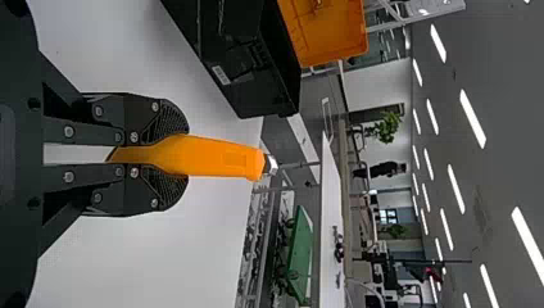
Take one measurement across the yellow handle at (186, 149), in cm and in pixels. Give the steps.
Real size ~ 2.9 cm
Opposite edges: (185, 173), (188, 135)
Size in pixels = sqrt((188 - 185)**2 + (173 - 135)**2) = 38 px
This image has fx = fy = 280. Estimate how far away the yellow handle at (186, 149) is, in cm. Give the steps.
Depth = focal length * real size / size in pixels = 280 * 2.9 / 38 = 21.4 cm
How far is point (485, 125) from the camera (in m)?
4.43
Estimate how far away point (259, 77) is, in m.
0.56
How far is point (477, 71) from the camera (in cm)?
446.2
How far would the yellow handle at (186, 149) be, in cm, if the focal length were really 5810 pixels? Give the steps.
Depth = focal length * real size / size in pixels = 5810 * 2.9 / 38 = 443.4 cm
